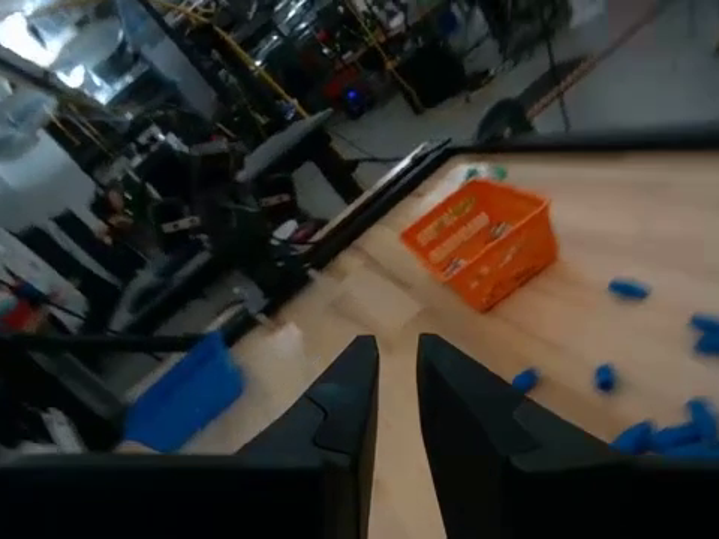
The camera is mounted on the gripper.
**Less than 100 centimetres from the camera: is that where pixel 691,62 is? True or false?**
false

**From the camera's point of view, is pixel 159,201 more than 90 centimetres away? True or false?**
false

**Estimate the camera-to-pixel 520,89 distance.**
372 centimetres

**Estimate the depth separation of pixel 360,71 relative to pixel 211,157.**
407 centimetres

